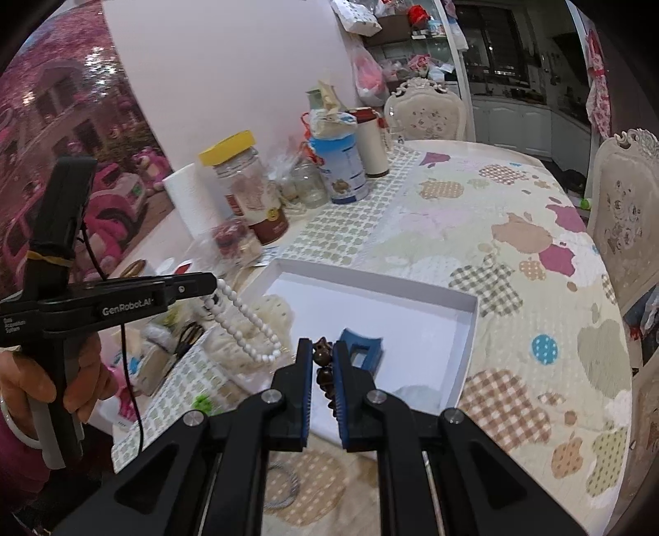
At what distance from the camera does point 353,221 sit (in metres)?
0.512

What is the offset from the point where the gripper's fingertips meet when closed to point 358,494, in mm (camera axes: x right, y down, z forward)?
(39, 169, 47)

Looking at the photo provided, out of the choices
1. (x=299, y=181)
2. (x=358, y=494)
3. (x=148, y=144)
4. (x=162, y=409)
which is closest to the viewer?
(x=358, y=494)

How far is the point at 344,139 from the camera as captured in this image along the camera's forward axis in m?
0.476

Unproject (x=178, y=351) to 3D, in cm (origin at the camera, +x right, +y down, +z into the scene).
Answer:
(-25.0, 12.4, 39.1)

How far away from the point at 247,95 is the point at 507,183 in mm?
744

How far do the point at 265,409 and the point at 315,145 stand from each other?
540mm

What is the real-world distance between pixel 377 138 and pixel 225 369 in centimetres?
61.2

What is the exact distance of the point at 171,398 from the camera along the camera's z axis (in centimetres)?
32.4

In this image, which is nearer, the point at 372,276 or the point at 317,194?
the point at 372,276

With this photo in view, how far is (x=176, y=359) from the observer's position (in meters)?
0.381

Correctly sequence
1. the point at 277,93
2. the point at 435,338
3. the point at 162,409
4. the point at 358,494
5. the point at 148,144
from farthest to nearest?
the point at 277,93 > the point at 148,144 > the point at 162,409 > the point at 435,338 > the point at 358,494

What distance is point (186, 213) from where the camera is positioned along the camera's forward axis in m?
0.480

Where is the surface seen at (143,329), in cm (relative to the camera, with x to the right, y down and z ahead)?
(-33.5, 9.1, 39.3)

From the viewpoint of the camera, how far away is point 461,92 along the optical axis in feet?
3.366

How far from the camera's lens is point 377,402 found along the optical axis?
7.0cm

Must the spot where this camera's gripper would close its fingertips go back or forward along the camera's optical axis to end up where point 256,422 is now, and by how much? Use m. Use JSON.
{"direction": "back", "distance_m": 0.067}

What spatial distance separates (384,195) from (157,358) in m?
0.585

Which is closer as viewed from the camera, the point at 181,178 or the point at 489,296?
the point at 489,296

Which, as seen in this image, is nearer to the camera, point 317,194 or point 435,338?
point 435,338

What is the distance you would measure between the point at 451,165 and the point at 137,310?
2.469ft

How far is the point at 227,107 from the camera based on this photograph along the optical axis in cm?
52.9

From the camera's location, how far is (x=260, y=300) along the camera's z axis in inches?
15.11

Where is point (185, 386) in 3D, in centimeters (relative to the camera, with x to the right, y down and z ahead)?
(-20.7, 16.5, 33.2)

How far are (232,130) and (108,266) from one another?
46.3 cm

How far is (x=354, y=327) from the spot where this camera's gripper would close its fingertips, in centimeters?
20.2

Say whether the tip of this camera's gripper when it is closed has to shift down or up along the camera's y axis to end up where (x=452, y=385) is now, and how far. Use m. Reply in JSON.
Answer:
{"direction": "down", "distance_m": 0.074}
